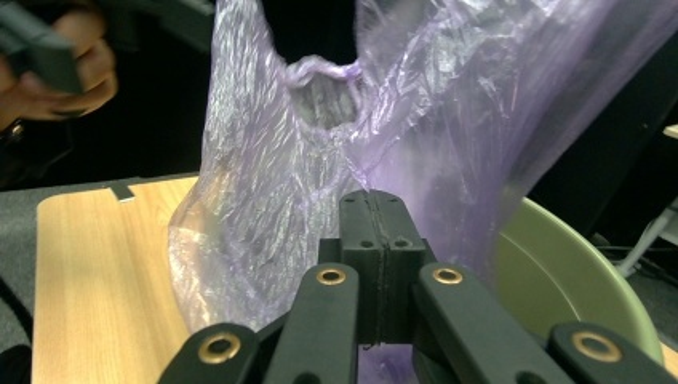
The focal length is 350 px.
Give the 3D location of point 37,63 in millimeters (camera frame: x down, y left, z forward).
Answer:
(-53, 123, 142)

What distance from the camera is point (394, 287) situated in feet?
0.26

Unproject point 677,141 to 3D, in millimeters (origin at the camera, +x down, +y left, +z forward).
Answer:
(-206, -1393, 1422)

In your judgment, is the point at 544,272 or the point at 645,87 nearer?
the point at 544,272

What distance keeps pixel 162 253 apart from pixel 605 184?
1.76 meters

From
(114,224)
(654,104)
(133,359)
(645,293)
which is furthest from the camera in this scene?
(645,293)

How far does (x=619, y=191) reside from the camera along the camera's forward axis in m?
1.52

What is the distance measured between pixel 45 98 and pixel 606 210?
77.25 inches

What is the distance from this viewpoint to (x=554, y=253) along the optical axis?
0.717 feet

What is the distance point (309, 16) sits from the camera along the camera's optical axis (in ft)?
4.45

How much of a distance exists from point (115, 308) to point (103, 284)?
0.127 feet

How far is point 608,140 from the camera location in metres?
1.50

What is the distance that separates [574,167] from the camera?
1.69m

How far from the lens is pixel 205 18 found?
0.19 m

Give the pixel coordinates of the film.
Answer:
[274,210]

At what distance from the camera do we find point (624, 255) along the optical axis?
173.2 cm

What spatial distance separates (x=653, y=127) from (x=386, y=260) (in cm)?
173.3

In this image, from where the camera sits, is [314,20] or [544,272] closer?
[544,272]
